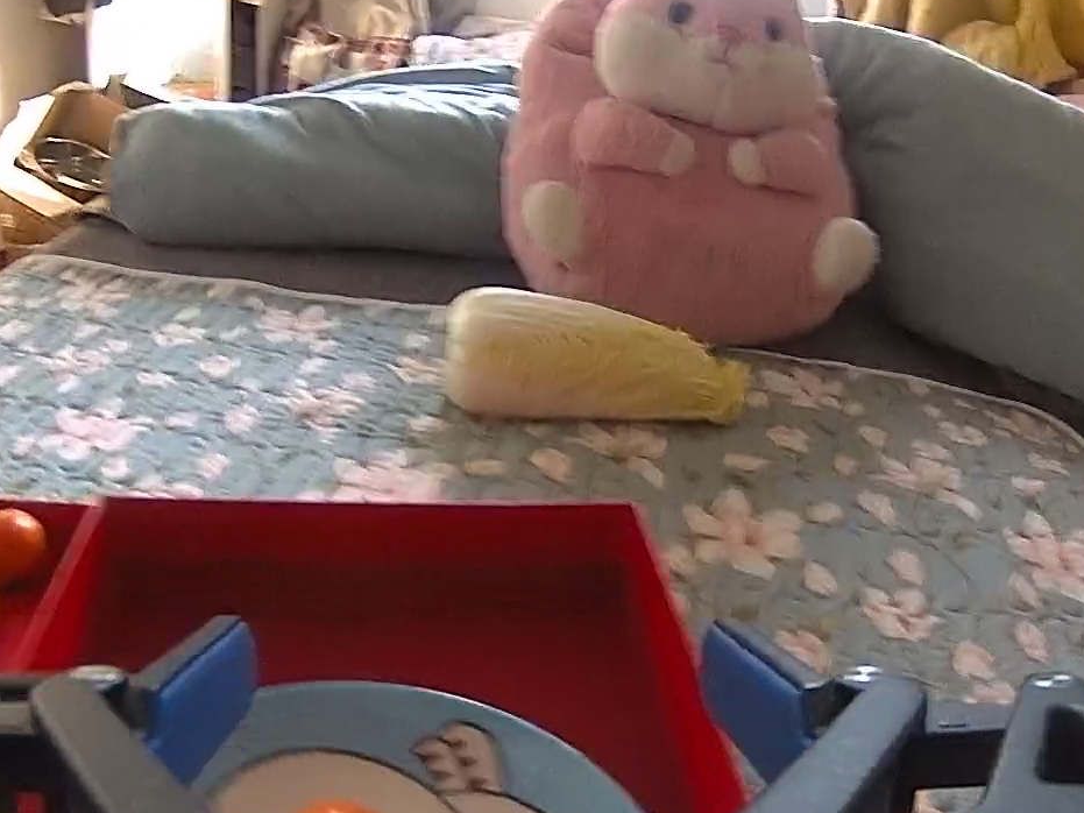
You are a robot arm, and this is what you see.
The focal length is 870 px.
| further back: the red tray or the floral quilt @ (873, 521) | The floral quilt |
| the pale napa cabbage real width | 7 cm |
| depth to the round blue plate | 28 cm |
| Euclidean distance the long grey-green bolster @ (1048, 195) to the pink plush hamster @ (681, 136) | 34 cm |
| distant one of the pink plush hamster, the pale napa cabbage | The pink plush hamster |
